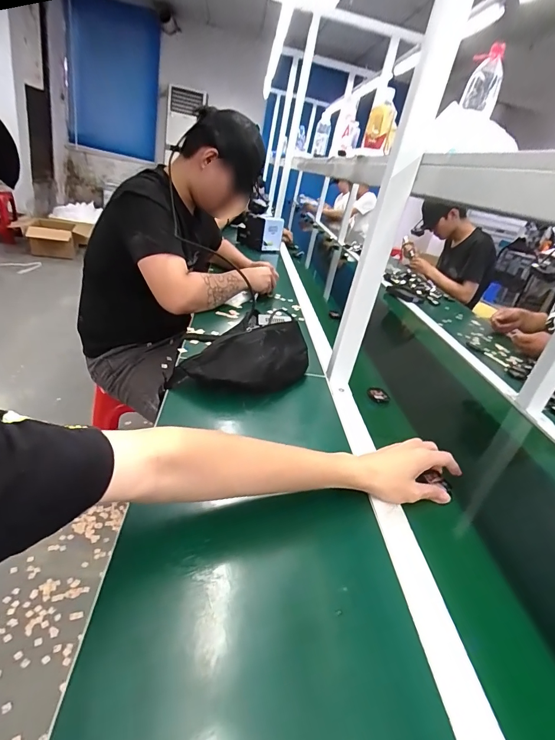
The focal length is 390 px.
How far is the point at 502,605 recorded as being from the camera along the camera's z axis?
1208 millimetres

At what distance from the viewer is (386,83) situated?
2.325 metres

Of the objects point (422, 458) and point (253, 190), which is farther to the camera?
point (253, 190)

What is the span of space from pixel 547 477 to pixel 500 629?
0.486m

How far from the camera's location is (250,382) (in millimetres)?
667

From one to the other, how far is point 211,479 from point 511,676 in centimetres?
133.3

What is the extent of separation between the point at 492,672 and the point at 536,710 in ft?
0.401

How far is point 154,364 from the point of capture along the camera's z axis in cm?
110.7

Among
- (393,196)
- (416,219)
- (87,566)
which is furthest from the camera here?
(416,219)

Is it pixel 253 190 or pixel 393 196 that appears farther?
pixel 253 190

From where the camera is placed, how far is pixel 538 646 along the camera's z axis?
1.140 metres

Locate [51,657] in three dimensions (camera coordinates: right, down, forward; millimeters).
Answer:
(-529, 671, 909)

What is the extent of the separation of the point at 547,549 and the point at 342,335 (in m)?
0.993

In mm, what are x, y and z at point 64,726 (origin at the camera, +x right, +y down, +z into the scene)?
(-147, 246, 268)

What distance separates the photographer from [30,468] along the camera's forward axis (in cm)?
25.2

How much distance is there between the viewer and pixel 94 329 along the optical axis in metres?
1.180

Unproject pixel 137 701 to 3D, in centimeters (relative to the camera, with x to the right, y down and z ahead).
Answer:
(-10.4, 24.5, 28.7)

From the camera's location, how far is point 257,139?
105.6 cm

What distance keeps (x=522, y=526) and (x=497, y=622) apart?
1.014 feet

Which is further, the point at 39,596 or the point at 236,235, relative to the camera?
the point at 236,235

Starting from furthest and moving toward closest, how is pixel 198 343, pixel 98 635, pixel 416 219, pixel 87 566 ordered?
pixel 416 219 → pixel 87 566 → pixel 198 343 → pixel 98 635

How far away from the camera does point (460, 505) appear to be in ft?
3.168

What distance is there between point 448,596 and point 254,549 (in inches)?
46.21
